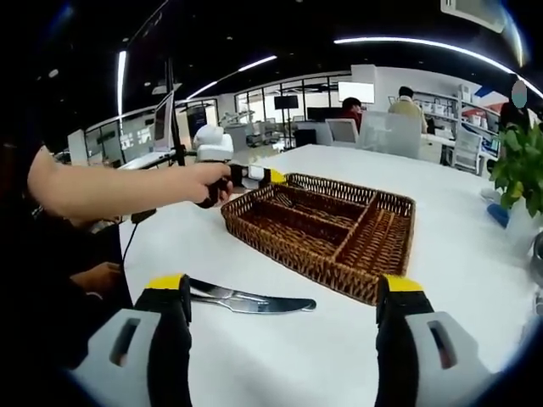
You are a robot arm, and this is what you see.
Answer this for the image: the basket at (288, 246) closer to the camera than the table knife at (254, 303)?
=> no
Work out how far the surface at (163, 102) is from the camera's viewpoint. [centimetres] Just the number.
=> 59.1
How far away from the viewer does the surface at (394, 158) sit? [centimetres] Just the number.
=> 80.9
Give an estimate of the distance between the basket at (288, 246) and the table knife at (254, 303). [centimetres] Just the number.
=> 9.5
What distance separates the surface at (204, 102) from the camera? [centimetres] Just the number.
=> 531.0
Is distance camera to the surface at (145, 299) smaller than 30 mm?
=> no
